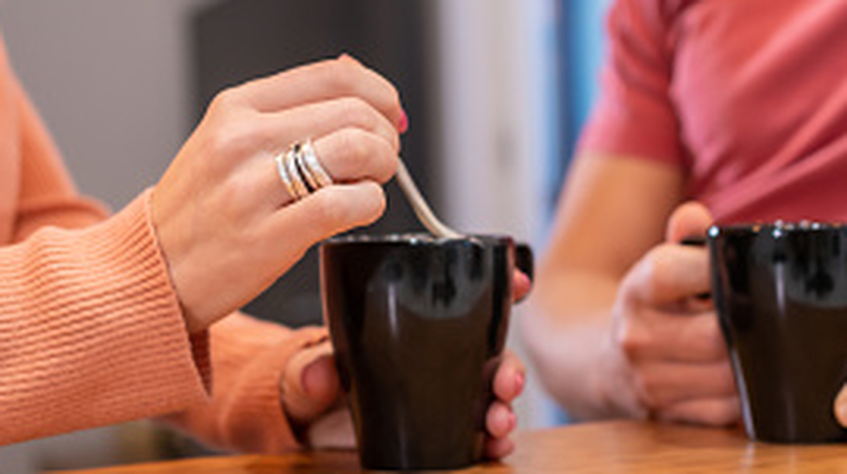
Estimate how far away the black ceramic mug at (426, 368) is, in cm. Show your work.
Endpoints: (421, 235), (421, 472)
Actual size ≈ 12.2 cm
Apparent size = 472 - 235 = 237 px
Focal length ≈ 1490 px
Distance = focal length × actual size / apparent size = 1490 × 12.2 / 237 = 76.7 cm
